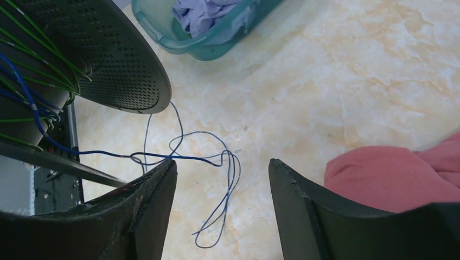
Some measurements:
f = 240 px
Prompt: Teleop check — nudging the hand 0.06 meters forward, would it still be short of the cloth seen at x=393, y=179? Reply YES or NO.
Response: NO

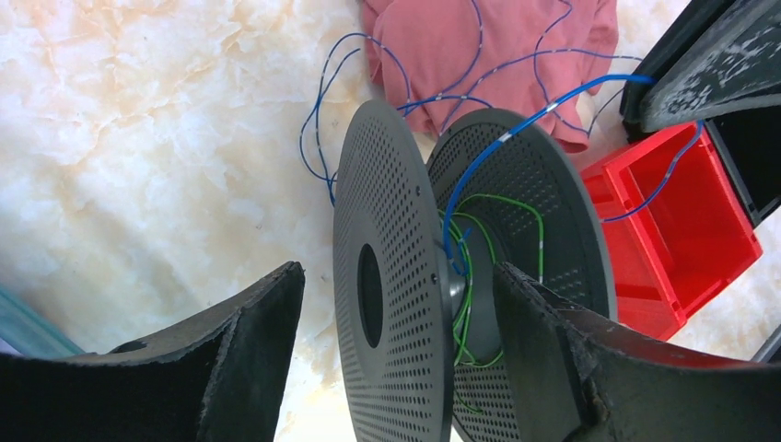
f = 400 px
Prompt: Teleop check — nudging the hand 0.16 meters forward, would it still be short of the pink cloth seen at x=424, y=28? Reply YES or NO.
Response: YES

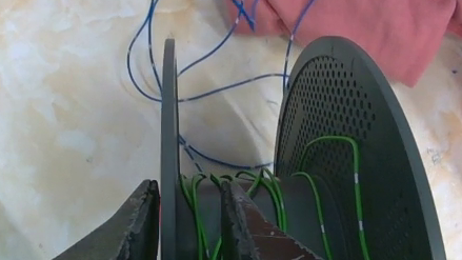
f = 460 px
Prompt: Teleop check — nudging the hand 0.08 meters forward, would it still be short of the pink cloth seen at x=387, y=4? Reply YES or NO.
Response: YES

